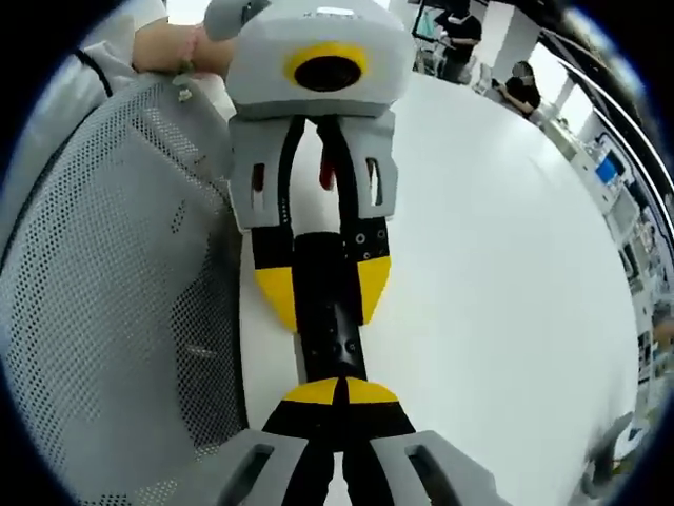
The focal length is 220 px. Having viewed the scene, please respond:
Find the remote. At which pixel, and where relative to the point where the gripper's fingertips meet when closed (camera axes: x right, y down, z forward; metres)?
[332, 316], offset (-0.015, -0.027, 0.005)

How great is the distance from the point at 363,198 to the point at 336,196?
9.1 centimetres

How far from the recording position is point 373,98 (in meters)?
0.077

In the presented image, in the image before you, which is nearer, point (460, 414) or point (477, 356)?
point (460, 414)

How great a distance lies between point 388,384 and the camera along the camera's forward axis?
0.135m

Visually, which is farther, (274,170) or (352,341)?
(352,341)

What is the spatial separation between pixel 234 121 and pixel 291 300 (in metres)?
0.105

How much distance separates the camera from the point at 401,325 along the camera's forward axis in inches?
6.04

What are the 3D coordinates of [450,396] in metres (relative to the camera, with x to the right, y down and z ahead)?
(0.084, 0.095, 0.132)

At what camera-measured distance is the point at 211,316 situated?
6.98 inches

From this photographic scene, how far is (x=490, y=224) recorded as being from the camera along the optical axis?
207 millimetres

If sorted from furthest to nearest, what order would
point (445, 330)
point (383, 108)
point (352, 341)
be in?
1. point (445, 330)
2. point (352, 341)
3. point (383, 108)

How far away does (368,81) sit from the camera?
6.3 cm

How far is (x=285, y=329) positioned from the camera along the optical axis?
0.145m

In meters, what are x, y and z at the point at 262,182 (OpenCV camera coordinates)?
(-0.040, -0.046, 0.106)

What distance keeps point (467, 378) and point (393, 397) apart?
10.3 centimetres

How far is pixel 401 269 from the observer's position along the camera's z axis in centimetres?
17.2

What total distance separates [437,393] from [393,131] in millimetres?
176
